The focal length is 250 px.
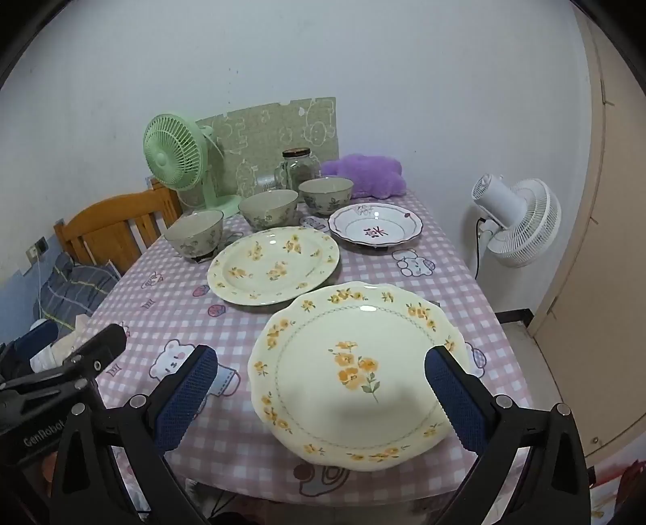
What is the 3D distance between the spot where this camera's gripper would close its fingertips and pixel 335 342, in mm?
146

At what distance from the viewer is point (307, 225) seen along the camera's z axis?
1.719 feet

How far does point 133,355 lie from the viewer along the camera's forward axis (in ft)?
0.891

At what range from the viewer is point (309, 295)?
11.56 inches

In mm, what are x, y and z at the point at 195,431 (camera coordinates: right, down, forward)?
(-128, 157, 193)

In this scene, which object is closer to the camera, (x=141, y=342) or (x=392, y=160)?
(x=141, y=342)

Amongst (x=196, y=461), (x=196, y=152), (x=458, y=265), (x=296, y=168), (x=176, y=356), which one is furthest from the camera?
(x=296, y=168)

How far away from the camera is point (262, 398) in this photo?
0.197 meters

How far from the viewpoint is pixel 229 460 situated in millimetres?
172

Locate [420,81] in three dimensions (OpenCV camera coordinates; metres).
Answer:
(0.278, -0.546, 0.494)

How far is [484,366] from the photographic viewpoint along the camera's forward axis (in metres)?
0.222

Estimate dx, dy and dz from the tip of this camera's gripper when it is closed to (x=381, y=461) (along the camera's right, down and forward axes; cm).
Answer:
(4.3, 9.8, 1.2)

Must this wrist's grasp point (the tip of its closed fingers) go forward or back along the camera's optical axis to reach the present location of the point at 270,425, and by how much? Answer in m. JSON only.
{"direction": "forward", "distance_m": 0.045}

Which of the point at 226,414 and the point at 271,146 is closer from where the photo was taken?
the point at 226,414

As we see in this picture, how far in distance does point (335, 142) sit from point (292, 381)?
2.069 feet

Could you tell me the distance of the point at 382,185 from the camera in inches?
23.30

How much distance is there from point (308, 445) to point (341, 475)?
4.3 centimetres

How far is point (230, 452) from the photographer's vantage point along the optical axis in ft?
0.585

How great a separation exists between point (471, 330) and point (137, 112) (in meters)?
1.048

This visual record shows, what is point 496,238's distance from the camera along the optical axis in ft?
1.912

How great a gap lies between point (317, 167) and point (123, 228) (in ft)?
2.684

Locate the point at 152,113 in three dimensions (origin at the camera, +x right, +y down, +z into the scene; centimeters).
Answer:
(-55.2, -53.5, 53.7)

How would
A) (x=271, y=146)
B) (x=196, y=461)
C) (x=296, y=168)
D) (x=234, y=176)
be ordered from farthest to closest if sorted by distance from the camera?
(x=234, y=176) > (x=271, y=146) > (x=296, y=168) > (x=196, y=461)

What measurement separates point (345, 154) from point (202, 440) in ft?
2.346

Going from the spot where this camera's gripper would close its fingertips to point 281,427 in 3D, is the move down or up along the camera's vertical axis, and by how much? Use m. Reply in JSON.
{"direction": "down", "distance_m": 0.087}

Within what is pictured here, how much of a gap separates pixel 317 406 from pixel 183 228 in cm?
43.7

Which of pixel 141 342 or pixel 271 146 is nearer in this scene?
pixel 141 342
